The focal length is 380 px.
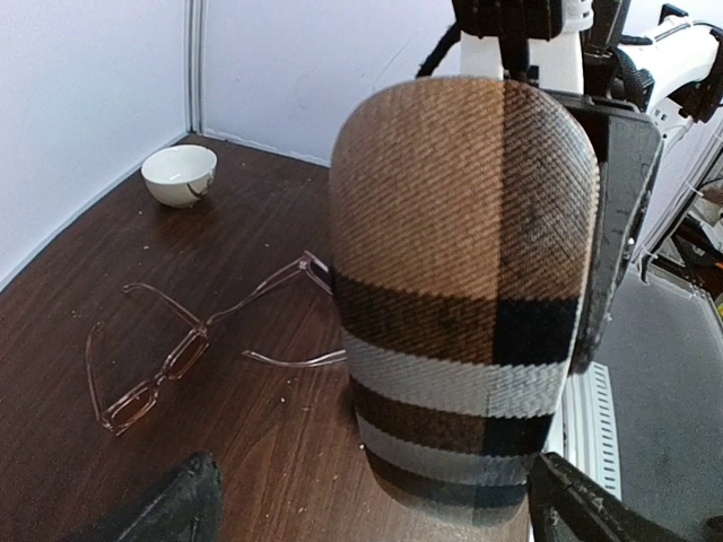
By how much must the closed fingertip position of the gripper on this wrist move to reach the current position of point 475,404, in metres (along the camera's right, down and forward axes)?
(0.024, -0.024, -0.008)

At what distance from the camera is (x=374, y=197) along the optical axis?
0.252 ft

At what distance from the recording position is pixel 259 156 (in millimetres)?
671

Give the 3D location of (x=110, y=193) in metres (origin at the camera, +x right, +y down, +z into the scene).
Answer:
(-0.436, -0.148, 0.520)

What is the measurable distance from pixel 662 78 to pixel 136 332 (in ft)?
1.815

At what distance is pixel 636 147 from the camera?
91 millimetres

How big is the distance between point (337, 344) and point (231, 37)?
24.70 inches

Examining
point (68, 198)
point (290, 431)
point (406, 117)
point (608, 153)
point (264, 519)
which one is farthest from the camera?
point (68, 198)

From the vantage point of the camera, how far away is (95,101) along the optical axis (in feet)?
1.472

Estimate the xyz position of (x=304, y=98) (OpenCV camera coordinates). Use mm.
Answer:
(-129, -354, 668)

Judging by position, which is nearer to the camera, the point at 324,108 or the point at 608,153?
the point at 608,153

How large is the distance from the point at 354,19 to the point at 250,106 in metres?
0.284

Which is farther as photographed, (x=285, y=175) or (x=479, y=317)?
(x=285, y=175)

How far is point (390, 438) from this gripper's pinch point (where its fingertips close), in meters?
0.015

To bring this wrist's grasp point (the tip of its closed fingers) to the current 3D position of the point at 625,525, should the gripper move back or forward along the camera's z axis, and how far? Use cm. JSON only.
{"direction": "back", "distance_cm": 4.1}

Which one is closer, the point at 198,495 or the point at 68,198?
the point at 198,495

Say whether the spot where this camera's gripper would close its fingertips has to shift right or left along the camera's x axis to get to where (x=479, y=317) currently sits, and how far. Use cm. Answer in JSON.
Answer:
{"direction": "right", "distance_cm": 2.1}

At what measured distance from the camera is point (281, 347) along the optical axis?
40.2 cm

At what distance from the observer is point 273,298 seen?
447 millimetres

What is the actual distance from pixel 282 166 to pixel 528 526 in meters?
0.659

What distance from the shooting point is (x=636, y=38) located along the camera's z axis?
21.4 cm

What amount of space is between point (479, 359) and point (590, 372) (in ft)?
1.583

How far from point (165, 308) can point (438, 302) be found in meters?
0.412

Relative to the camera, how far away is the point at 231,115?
72.5 centimetres

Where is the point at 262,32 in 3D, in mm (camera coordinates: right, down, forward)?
(-204, -470, 590)

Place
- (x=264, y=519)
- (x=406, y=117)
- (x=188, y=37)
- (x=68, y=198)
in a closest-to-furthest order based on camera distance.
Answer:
(x=406, y=117)
(x=264, y=519)
(x=68, y=198)
(x=188, y=37)

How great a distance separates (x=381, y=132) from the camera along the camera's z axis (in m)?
0.073
